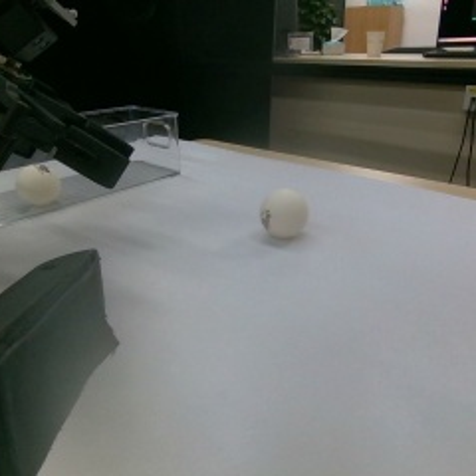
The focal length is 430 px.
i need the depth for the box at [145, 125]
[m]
0.473 m
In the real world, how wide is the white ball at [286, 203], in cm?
3.8 cm
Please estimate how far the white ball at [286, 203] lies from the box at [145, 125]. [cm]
22.2 cm
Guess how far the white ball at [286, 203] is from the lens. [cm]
33.7 cm
